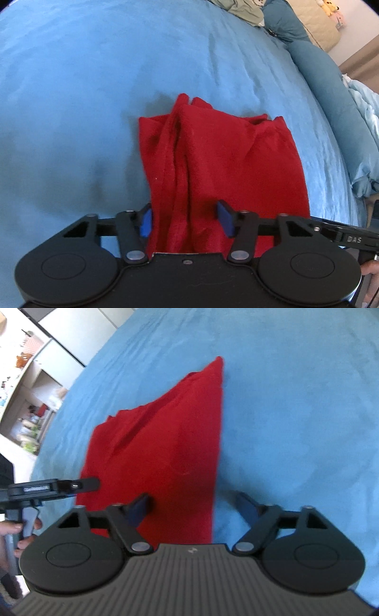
(1) In this picture, how far from the camera is the small red garment at (213, 161)?
Solution: Maybe 16.0 centimetres.
(2) distance camera the blue bedspread at (82, 94)
Solution: Roughly 14.4 centimetres from the viewpoint.
(3) Identify whichever of pixel (304, 147) and pixel (275, 188) lies farther from the camera.
Solution: It's pixel (304, 147).
